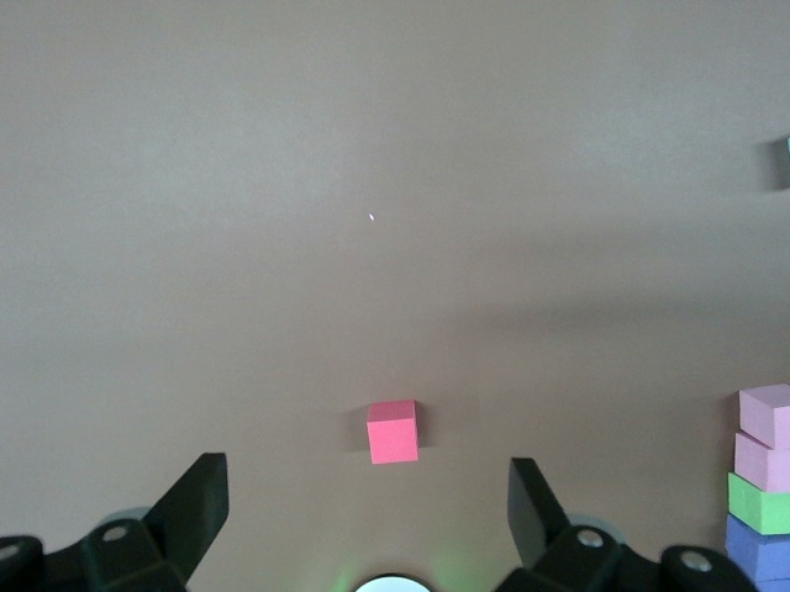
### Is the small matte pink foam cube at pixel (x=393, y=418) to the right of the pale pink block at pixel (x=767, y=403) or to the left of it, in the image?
left

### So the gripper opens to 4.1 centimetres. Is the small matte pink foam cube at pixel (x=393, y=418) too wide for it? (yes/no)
Yes.

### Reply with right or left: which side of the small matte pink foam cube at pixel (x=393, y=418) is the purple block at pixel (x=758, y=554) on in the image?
right

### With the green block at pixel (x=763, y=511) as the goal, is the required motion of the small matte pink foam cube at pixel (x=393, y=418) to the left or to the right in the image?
right

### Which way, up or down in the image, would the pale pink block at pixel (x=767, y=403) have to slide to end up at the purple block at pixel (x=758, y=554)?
down

